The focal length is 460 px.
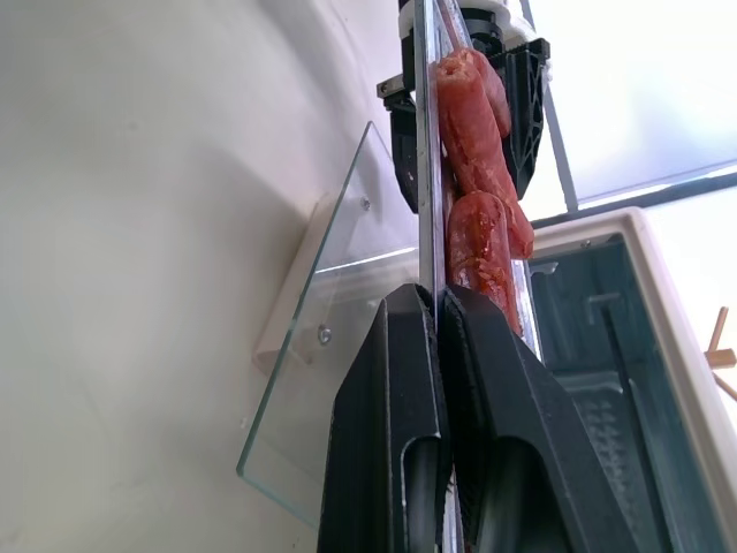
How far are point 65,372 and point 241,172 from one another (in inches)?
5.43

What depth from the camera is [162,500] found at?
0.155 meters

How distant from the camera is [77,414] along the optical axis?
5.42 inches

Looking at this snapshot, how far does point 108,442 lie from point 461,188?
134 millimetres

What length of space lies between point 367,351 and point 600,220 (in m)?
0.316

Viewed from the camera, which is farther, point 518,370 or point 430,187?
point 430,187

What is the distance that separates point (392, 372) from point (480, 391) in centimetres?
1.2

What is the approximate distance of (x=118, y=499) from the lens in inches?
5.59

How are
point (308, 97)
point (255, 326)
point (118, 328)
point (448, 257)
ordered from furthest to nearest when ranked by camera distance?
point (308, 97)
point (255, 326)
point (118, 328)
point (448, 257)

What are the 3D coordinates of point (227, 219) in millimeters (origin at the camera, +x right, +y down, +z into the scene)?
(-66, -29, 224)

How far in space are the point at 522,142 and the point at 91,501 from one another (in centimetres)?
20.5

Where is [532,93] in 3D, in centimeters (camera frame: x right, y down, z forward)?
(7.7, -8.3, 20.5)

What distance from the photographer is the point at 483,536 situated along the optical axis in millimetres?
63

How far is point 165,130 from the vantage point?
201mm

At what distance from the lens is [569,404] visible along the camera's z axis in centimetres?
6.3

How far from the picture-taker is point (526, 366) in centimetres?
6.6

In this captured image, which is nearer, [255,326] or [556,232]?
[255,326]

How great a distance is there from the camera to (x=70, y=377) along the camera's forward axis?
5.45 inches

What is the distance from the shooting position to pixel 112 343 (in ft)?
0.503

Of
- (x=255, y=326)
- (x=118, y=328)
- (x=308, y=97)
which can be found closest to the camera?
(x=118, y=328)

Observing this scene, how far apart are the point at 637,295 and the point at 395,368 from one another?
274mm

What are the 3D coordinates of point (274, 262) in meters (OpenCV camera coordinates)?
(-0.048, -0.008, 0.248)

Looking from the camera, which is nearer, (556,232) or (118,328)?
(118,328)
